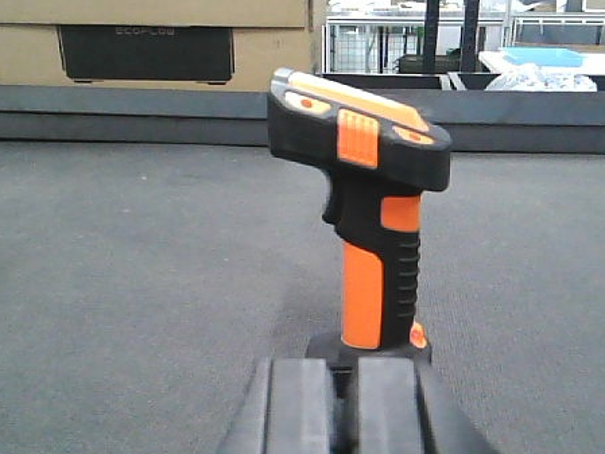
how far behind the scanner gun located at 363,214, depth-wise, is the point at 108,237? Use centimeters. Tell me briefly. -> Roughly 27.9 centimeters farther from the camera.
I'd like the distance from the camera to the point at 450,375. Use centimeters. Tell me briefly. -> Approximately 40.6 centimeters.
distance from camera to the point at 80,369? Use centimeters. Tell me briefly. -> Maybe 42.4 centimeters.
I'd like the distance from the camera to the point at 311,162. Use centimeters. Tell me briefly. -> About 33.3 centimeters.
